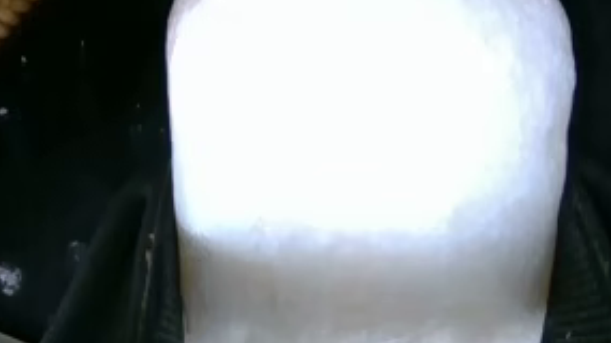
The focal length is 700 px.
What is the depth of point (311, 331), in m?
0.11
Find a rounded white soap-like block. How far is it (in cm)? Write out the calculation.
Location: (371, 69)
Edges: (176, 209), (556, 209)
Size in pixels = 556 − 176 = 380 px
Physical size ≈ 5.9 cm
Depth = focal length × physical size ÷ size in pixels = 700 × 5.9 ÷ 380 = 10.9 cm
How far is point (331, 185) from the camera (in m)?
0.10
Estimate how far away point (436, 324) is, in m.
0.11
